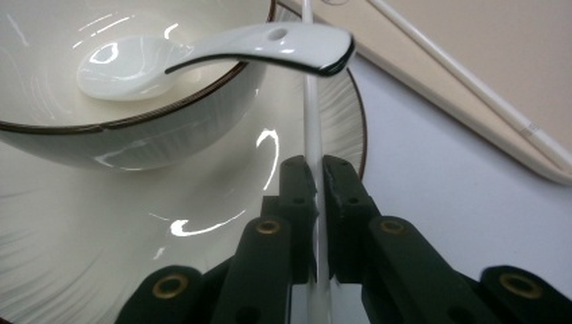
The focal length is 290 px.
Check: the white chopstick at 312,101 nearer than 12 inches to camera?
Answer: yes
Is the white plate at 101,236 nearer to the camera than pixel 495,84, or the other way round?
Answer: the white plate at 101,236
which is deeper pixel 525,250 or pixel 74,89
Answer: pixel 525,250
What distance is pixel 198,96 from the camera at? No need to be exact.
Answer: 3 inches
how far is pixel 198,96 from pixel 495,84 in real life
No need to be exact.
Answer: 8 inches
